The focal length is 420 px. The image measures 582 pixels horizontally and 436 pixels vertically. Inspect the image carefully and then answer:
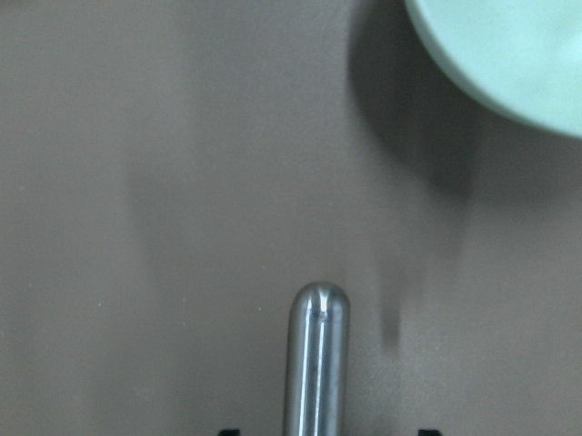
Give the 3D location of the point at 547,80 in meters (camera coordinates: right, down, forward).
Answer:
(0.099, -0.053, 0.162)

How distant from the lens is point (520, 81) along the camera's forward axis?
0.160 meters

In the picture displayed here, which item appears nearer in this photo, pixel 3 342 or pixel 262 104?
pixel 262 104

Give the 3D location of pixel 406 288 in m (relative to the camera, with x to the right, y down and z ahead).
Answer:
(0.050, 0.032, 0.186)

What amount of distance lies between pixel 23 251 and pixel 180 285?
2.98 inches

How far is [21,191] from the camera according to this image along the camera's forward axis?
19.1cm

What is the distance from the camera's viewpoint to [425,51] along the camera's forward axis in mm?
174

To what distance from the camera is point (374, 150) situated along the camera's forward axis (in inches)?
7.08

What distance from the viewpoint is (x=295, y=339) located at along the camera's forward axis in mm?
178

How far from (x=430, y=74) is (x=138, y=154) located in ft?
0.426

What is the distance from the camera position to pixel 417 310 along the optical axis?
187 millimetres

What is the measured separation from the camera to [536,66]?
0.164 m

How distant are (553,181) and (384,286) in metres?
0.084

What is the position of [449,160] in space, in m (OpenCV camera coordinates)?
(0.067, -0.024, 0.178)

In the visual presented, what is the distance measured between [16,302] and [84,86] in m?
0.106

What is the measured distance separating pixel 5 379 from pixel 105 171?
0.115m

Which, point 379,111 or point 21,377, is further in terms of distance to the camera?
point 21,377

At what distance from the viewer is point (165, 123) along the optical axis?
0.184m

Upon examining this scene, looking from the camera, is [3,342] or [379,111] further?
[3,342]

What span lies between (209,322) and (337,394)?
0.212ft

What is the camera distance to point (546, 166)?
0.579 feet
